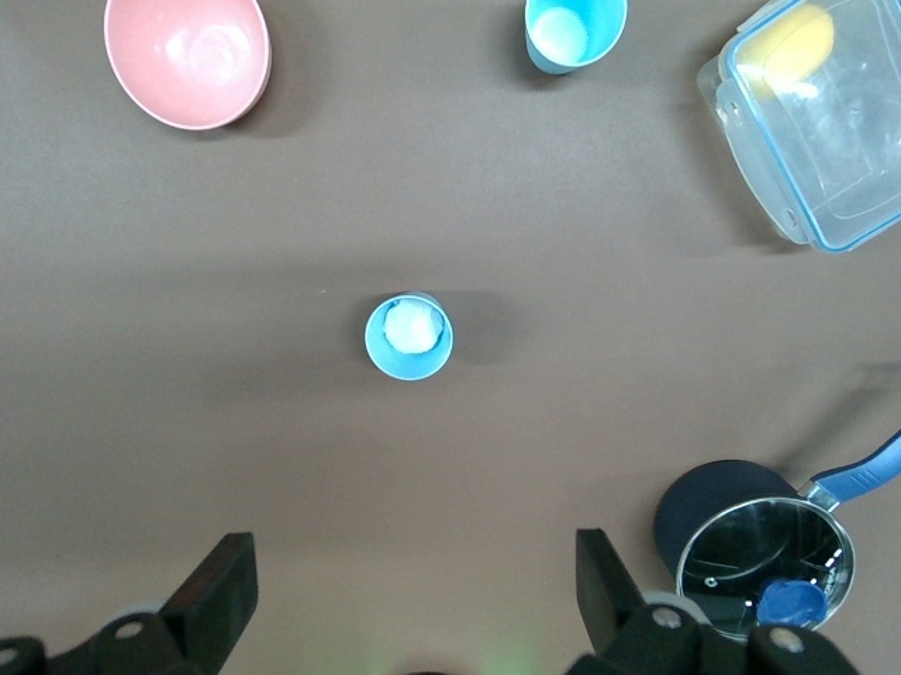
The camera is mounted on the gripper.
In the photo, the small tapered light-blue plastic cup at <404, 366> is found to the left of the gripper.
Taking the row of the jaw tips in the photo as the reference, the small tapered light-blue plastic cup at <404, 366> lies above it.
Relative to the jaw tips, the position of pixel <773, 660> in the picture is lower.
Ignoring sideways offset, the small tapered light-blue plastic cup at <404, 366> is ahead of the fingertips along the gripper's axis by 391 mm.
